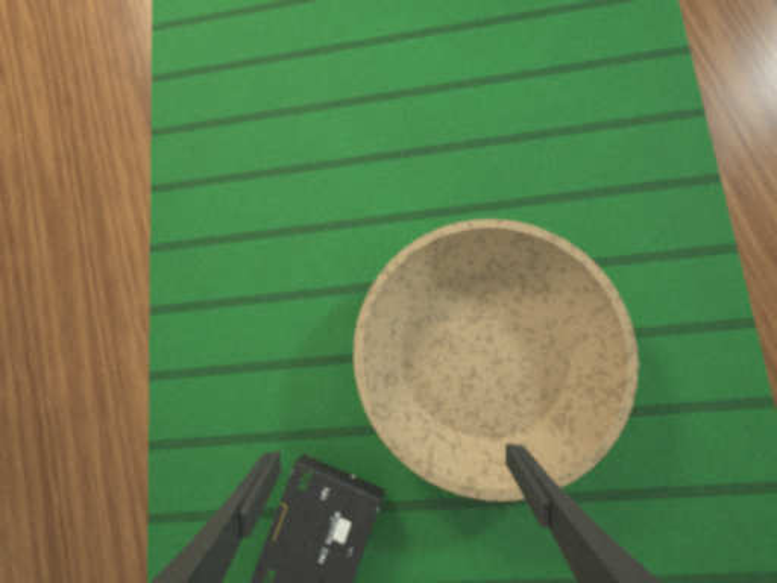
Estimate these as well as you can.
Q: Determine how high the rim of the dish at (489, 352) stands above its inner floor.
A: 19 millimetres.
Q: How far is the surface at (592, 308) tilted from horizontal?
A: 53 deg.
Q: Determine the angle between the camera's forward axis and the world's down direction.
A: 10 deg.
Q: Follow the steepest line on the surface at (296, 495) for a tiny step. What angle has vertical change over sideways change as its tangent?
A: 0 deg.
